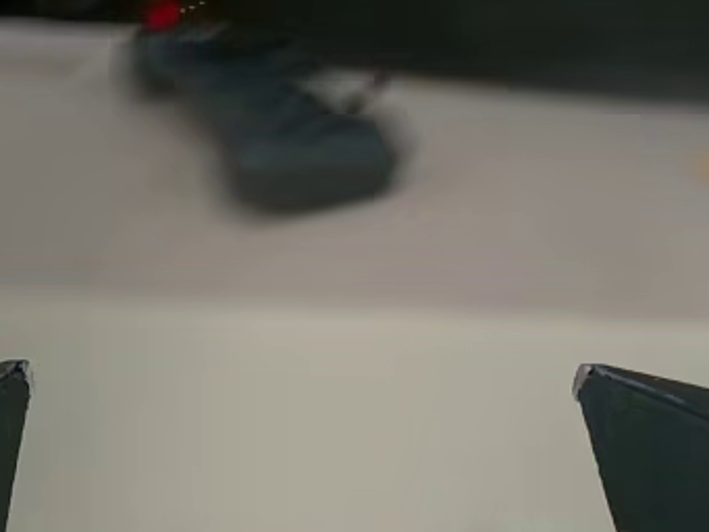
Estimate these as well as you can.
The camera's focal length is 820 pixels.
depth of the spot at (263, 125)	35.4 centimeters
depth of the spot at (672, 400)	9.0 centimeters
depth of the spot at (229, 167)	35.2 centimeters
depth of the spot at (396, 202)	37.7 centimeters
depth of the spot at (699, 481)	8.2 centimeters
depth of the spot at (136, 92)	49.5 centimeters
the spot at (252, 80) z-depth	39.7 centimeters
